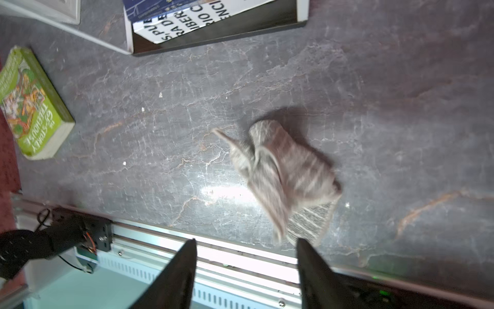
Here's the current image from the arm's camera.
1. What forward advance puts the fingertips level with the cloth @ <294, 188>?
~11.6 cm
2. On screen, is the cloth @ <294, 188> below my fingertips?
No
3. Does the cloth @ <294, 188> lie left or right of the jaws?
Right
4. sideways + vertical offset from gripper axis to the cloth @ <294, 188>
Right: 6.3 cm, down: 5.0 cm
